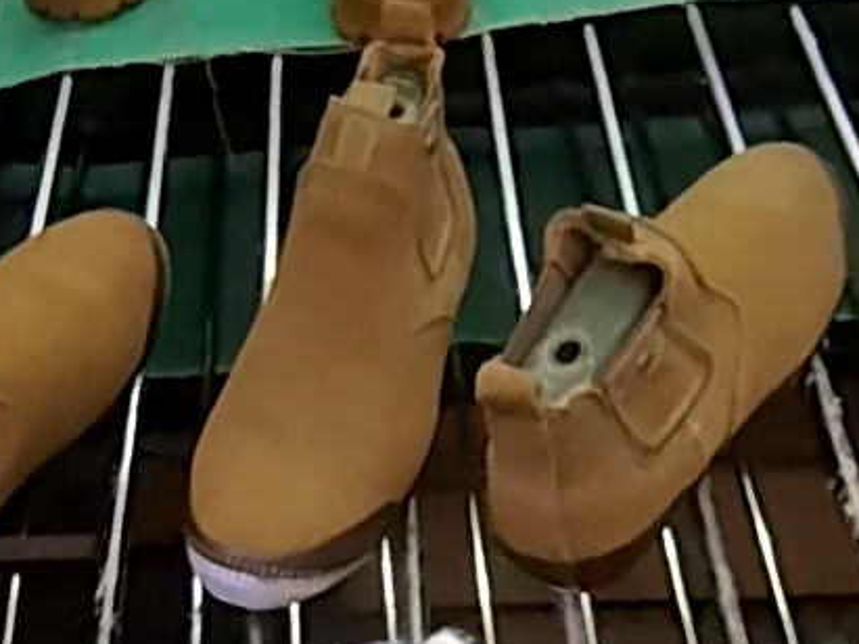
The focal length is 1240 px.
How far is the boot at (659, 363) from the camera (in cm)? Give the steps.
Endpoints: (818, 155), (487, 525)
Physical size ≈ 22.6 cm
Size in the image = √((818 − 487)² + (525 − 155)²) = 496 px
Distance from the camera = focal length × physical size / size in the image = 1240 × 22.6 / 496 = 56.5 cm
